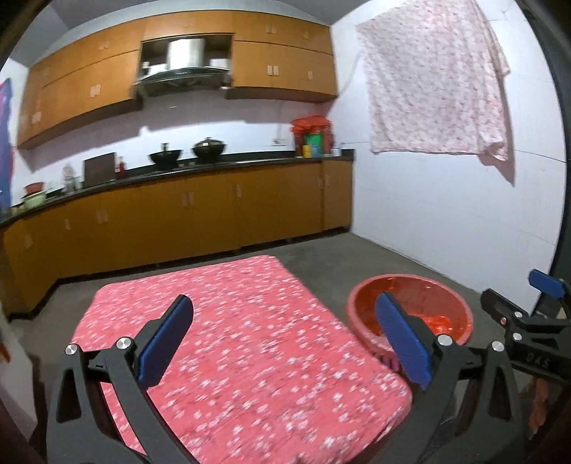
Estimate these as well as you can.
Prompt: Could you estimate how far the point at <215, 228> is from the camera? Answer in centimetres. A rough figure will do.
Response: 170

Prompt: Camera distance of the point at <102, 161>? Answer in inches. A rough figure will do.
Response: 60

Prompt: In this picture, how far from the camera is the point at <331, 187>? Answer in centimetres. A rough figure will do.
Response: 200

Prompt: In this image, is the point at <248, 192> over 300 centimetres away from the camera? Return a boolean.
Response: false

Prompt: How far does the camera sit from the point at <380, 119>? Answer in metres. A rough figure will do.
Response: 1.56

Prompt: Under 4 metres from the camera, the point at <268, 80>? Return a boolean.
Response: true

